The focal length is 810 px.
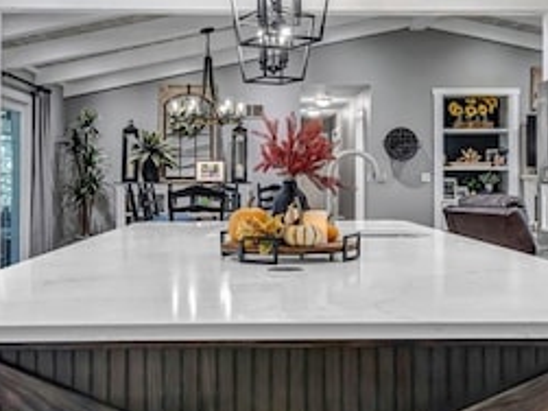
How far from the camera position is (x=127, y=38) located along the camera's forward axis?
8.46m

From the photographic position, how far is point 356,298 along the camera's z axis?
1.63m

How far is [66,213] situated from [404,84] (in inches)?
184

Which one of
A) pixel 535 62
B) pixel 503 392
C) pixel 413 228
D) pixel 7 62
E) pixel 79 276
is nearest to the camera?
pixel 503 392

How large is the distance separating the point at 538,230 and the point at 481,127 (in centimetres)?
406

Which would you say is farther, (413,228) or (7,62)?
(7,62)

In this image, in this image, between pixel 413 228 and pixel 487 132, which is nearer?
pixel 413 228

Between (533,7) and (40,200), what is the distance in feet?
19.9

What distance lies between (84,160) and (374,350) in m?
9.29

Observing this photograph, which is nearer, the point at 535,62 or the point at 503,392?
the point at 503,392

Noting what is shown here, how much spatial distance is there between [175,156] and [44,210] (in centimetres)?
195

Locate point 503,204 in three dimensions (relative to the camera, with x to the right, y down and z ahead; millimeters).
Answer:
(1061, -7, 3771)

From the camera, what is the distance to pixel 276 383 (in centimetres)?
164

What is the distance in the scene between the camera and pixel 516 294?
66.6 inches

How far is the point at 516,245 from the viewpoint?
361 cm

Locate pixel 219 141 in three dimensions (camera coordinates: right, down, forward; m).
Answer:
(-0.73, -0.87, 10.90)

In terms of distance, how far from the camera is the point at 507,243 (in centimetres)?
366

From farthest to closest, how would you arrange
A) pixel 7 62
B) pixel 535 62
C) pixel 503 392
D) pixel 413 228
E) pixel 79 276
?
pixel 535 62, pixel 7 62, pixel 413 228, pixel 79 276, pixel 503 392

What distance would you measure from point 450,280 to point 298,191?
0.78 metres

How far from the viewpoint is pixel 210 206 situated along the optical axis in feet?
21.9

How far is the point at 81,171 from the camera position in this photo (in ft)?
34.4

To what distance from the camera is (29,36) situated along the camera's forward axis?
25.2 ft

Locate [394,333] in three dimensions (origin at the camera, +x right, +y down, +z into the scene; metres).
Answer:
(0.20, 0.21, 1.38)
